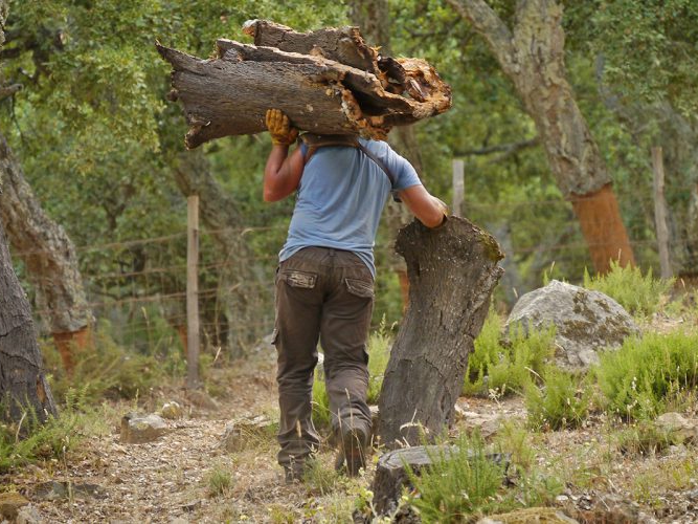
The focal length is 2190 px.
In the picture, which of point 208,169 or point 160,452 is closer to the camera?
point 160,452

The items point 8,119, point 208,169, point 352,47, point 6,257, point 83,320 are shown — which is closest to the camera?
point 352,47

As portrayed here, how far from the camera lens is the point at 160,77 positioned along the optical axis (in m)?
27.8

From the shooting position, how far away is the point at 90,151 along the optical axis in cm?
2410

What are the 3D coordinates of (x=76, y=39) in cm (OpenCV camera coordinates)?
(-282, -230, 2266)

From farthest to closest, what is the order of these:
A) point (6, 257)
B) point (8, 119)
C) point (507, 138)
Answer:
point (507, 138) > point (8, 119) > point (6, 257)

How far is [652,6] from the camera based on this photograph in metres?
24.4

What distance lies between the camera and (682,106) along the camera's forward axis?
24681mm

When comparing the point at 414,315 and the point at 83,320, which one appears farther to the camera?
the point at 83,320

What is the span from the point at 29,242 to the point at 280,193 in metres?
10.8

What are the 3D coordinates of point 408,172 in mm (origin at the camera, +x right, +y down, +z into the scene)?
(321, -482, 11772)

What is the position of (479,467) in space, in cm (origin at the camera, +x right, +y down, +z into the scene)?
(55, 87, 924)

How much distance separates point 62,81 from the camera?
22.6 meters

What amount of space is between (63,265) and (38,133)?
6.94 metres

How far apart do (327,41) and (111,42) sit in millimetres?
10758

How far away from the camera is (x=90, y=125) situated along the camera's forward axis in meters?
23.7

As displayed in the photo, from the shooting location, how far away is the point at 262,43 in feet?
39.8

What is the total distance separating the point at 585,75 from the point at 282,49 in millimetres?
26374

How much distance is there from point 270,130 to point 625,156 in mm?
26236

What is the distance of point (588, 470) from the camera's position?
10431mm

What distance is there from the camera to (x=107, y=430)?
16.0 metres

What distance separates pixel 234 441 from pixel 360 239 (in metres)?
3.30

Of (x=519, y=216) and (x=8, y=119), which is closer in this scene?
(x=8, y=119)
